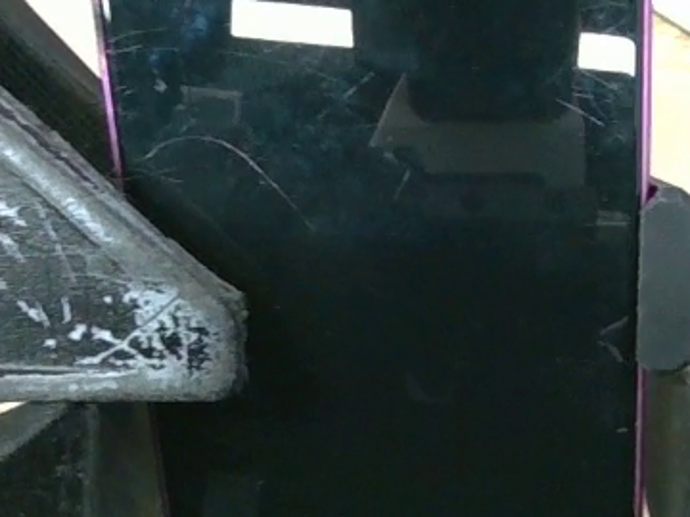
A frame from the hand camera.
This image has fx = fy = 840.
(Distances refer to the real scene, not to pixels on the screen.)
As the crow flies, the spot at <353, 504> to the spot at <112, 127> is 6.3 cm.
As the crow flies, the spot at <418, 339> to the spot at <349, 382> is 1.2 cm.
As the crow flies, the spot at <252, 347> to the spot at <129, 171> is 2.9 cm.
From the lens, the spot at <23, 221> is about 10.5 cm away.
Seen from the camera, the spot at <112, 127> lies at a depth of 11.3 cm.
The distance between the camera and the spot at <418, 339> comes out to 11.5 cm.
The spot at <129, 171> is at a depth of 11.4 cm.
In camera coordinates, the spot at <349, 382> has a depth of 11.8 cm.
